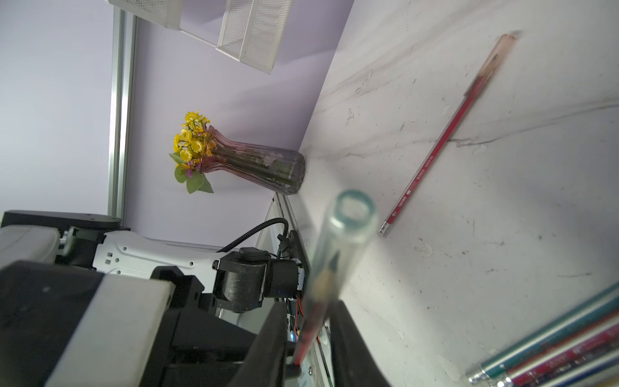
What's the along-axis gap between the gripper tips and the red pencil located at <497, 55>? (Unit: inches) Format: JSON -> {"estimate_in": 5.8}
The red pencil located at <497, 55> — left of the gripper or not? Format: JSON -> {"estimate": false}
